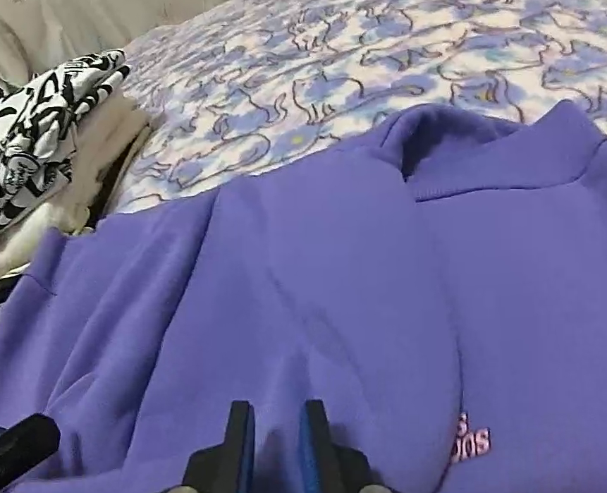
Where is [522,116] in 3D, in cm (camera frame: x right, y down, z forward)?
(16.8, -10.4, 29.4)

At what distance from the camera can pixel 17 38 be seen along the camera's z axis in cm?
109.0

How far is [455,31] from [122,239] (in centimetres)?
40.0

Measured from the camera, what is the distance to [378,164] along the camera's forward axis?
0.679ft

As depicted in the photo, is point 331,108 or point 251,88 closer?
point 331,108

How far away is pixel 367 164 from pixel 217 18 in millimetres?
867

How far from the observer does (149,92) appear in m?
0.66

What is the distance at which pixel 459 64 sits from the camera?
368mm

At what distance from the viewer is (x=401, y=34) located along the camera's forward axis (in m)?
0.45

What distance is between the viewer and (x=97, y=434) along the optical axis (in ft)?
0.56

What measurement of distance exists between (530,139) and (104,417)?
0.28 meters

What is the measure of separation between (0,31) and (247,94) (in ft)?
3.99

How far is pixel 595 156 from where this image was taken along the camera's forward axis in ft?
0.63

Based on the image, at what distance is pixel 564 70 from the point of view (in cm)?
31.3

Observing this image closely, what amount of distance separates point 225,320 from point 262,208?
0.230 ft

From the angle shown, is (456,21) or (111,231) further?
(456,21)

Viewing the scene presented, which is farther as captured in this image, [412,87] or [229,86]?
[229,86]

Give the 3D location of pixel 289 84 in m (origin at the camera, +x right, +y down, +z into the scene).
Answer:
(-0.014, -0.182, 0.461)

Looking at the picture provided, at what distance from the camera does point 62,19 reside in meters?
1.13

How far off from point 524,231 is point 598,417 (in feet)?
0.33

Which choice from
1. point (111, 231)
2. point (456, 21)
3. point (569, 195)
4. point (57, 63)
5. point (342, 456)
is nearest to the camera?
point (342, 456)

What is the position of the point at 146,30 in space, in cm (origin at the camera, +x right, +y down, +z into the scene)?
(-50.1, -73.3, 124.4)

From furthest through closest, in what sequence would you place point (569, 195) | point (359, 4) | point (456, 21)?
point (359, 4), point (456, 21), point (569, 195)
